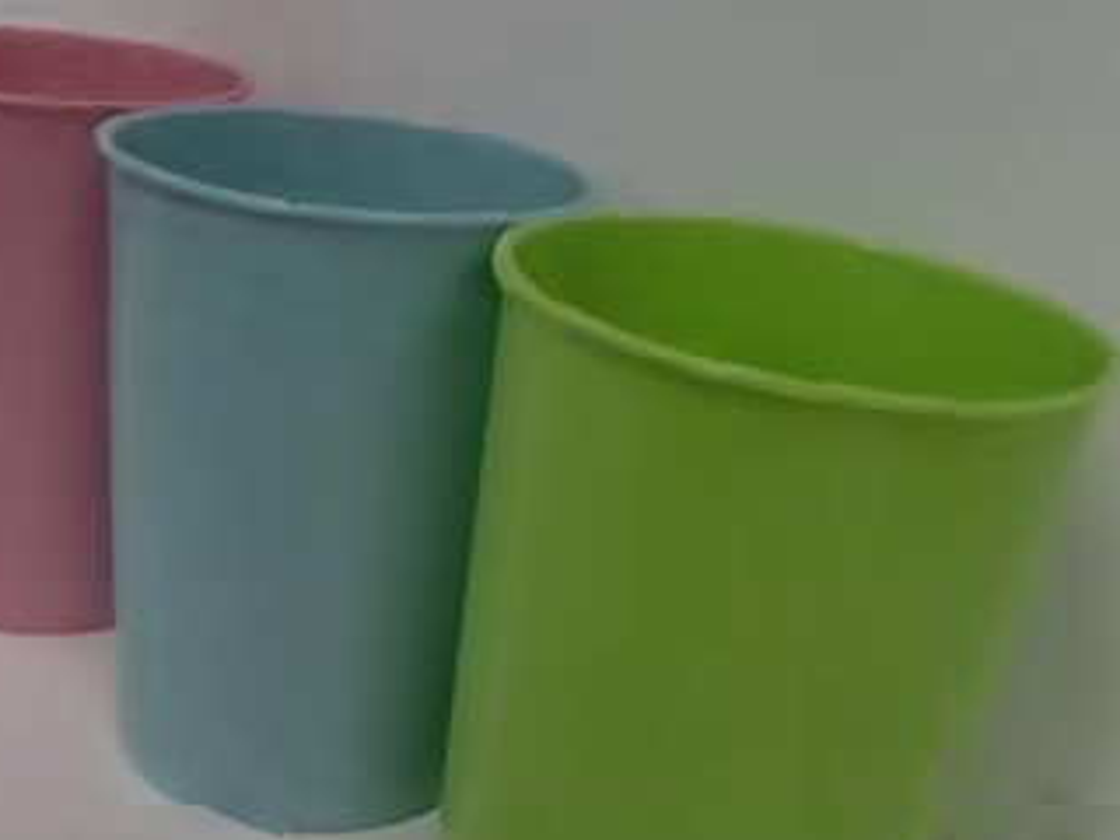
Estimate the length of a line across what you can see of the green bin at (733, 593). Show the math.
Physical span ≈ 14.0 cm
Edges: (464, 635), (983, 685)
Span in the image = sqrt((983 - 464)^2 + (685 - 635)^2) = 521 px
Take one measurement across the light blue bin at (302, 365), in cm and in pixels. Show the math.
Physical span ≈ 26.7 cm
Edges: (343, 117), (343, 827)
Span in the image = 827 - 117 = 710 px
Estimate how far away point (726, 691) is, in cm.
33.9
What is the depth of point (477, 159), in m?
0.515
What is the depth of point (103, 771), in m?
0.510
